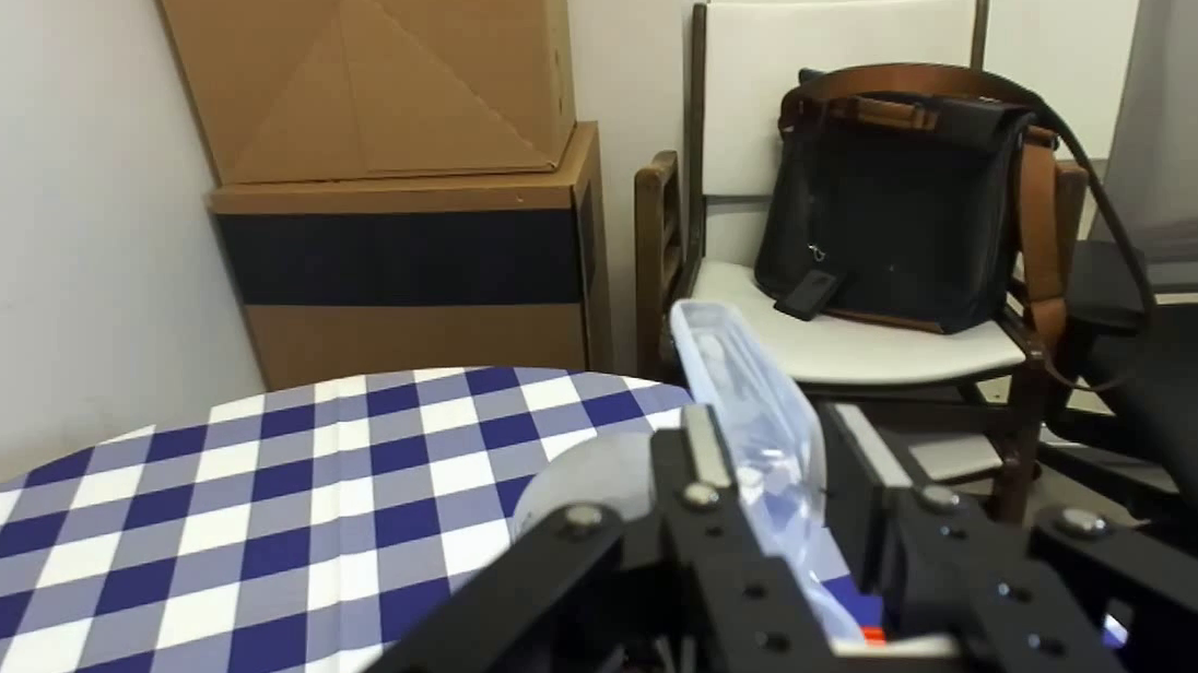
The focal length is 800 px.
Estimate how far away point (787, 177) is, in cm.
127.1
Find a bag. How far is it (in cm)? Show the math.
Location: (913, 201)
Edges: (946, 332), (985, 73)
Span in the image = sqrt((985 - 946)**2 + (332 - 73)**2) = 262 px
Actual span ~ 35.3 cm
Depth = focal length * actual span / span in the image = 800 * 35.3 / 262 = 107.8 cm
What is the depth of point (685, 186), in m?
1.384
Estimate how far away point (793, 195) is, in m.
1.267
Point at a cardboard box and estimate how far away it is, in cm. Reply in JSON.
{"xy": [370, 75], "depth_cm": 108.5}
